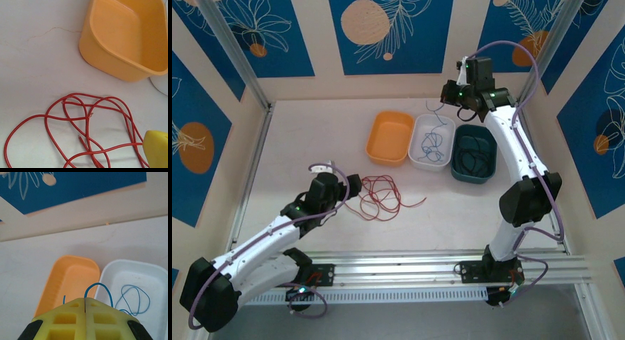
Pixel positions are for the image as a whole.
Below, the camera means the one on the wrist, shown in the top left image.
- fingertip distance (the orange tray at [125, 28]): 35 cm
